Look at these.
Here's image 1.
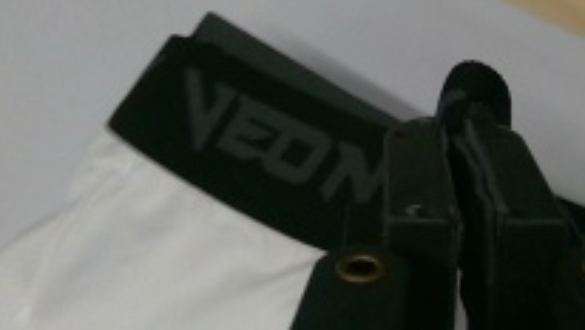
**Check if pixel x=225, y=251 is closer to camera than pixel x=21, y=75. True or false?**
true

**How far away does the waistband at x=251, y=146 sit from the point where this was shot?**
Estimated at 6.9 inches.

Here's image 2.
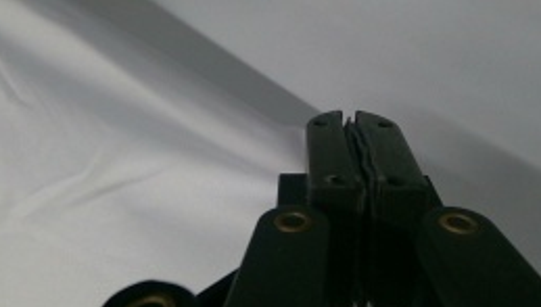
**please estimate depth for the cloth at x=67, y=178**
Roughly 6.9 inches from the viewpoint.

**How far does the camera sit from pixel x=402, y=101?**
Roughly 5.4 inches.

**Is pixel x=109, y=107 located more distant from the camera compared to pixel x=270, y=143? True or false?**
true

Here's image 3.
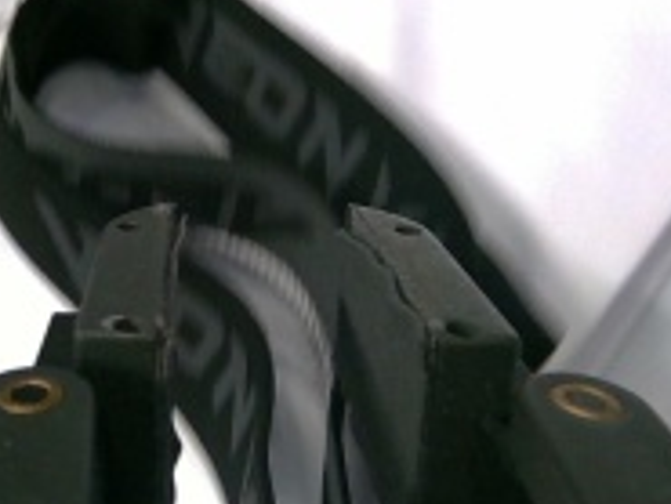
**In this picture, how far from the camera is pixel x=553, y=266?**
The depth is 6.7 inches.

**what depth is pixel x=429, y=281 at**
Looks like 3.3 inches.

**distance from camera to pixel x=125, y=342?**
Depth: 2.8 inches.

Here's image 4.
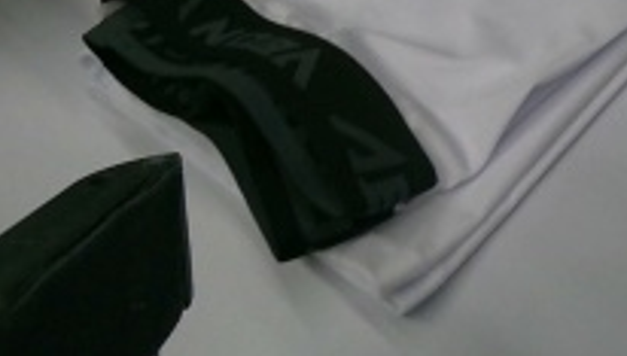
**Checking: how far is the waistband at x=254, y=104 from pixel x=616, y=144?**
4.3 inches or so.

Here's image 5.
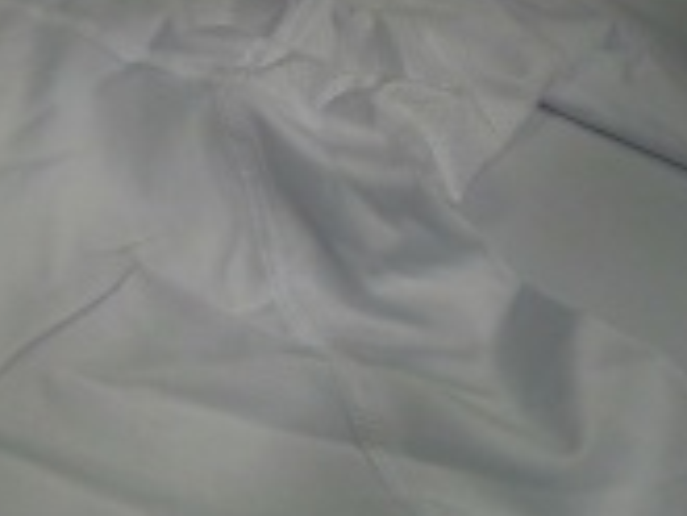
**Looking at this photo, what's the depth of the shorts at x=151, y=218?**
It's about 7.6 inches away.

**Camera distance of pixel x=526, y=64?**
Roughly 10.2 inches from the viewpoint.

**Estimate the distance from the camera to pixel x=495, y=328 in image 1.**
Depth: 3.0 inches.

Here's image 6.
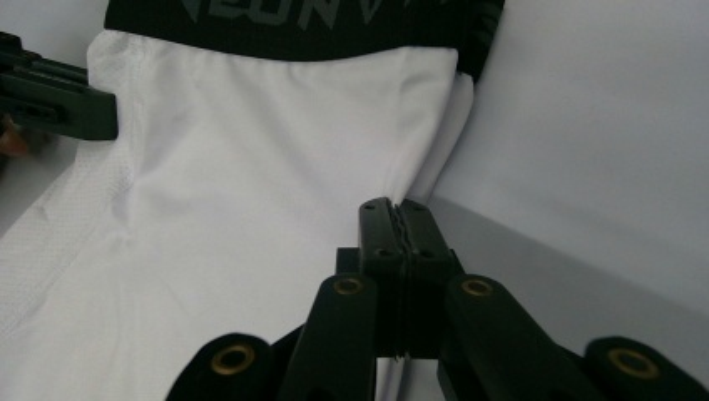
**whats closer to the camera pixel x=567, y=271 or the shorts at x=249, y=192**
Should be pixel x=567, y=271.

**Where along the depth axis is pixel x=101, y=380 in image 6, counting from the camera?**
About 4.8 inches from the camera.

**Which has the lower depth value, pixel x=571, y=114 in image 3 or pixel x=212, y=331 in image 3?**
Pixel x=212, y=331 in image 3 is closer to the camera.

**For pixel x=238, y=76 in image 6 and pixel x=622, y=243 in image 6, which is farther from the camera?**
Probably pixel x=238, y=76 in image 6.

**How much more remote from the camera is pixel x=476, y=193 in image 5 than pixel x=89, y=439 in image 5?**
Pixel x=476, y=193 in image 5 is 3.0 inches farther back.

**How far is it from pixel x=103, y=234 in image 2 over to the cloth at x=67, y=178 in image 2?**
About 1.2 inches.

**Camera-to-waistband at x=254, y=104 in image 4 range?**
The camera is 8.1 inches from the waistband at x=254, y=104 in image 4.

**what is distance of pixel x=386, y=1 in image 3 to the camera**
It's 8.3 inches away.

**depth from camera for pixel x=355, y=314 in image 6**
2.5 inches from the camera.

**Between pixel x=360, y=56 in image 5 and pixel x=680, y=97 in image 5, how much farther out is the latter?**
Pixel x=680, y=97 in image 5 is 1.6 inches farther back.

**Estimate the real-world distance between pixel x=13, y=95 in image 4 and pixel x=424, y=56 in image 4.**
Looks like 7.6 inches.

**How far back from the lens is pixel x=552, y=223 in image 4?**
7.0 inches from the camera.

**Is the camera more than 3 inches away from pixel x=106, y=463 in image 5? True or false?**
true

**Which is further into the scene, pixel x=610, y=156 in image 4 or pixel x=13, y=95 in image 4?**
It would be pixel x=13, y=95 in image 4.

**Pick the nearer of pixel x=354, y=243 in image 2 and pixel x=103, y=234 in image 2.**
Should be pixel x=354, y=243 in image 2.

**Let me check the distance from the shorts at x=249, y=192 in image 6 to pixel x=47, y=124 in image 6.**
About 4.5 inches.

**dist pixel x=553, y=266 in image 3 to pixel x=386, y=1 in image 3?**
3.3 inches

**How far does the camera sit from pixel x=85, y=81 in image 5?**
Maybe 8.4 inches.

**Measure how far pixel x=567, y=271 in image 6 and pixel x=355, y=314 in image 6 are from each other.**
Roughly 2.4 inches.

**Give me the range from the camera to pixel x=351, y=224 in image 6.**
Roughly 3.9 inches.

